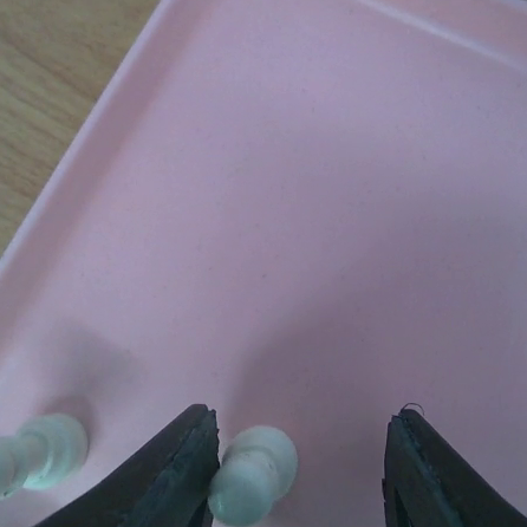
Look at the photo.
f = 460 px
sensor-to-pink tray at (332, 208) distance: 0.110 m
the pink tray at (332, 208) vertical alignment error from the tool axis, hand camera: Up 0.037 m
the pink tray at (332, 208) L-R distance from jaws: Right 0.006 m
